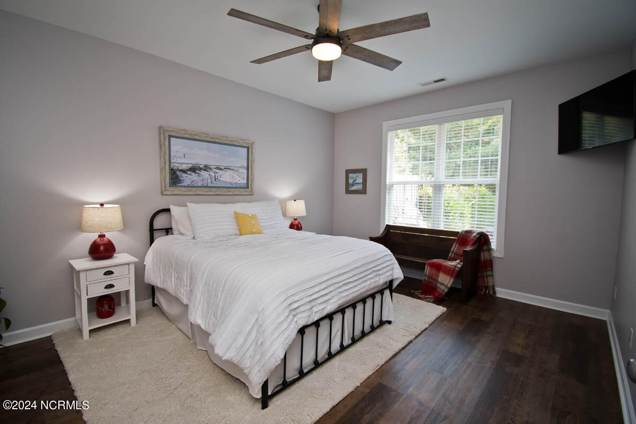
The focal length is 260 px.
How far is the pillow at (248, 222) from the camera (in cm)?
320.9
